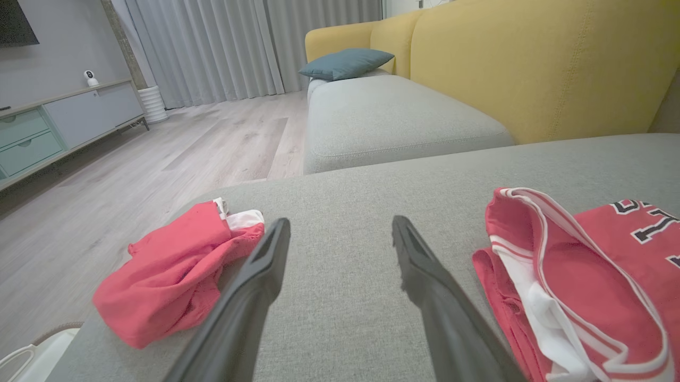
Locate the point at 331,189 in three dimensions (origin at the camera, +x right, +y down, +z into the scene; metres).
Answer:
(-0.014, -0.021, 0.417)

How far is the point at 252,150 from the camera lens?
5.695 ft

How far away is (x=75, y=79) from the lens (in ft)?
7.208

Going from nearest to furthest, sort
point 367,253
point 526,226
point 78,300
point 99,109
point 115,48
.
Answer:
point 526,226
point 367,253
point 78,300
point 99,109
point 115,48

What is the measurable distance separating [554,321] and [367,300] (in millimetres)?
141

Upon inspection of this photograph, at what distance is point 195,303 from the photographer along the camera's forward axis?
23.1 centimetres

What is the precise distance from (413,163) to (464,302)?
1.417 feet

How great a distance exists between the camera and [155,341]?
0.233m

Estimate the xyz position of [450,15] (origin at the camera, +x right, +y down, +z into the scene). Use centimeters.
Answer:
(45.1, -76.7, 102.9)

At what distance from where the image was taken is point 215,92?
11.552 ft

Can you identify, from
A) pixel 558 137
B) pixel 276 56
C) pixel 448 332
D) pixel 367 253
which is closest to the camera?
pixel 448 332

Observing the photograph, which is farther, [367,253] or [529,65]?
[529,65]

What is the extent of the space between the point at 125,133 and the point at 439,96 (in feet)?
10.281

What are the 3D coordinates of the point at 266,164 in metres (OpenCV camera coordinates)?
(-0.427, -0.222, 1.505)

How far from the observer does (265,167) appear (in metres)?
1.466

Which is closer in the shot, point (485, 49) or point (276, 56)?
point (485, 49)

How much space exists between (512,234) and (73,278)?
50.26 inches

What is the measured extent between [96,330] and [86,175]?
210.1cm

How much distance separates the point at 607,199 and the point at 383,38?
6.887ft

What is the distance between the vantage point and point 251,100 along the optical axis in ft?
11.167

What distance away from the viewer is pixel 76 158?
211.2cm

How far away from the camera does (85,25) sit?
7.621 feet
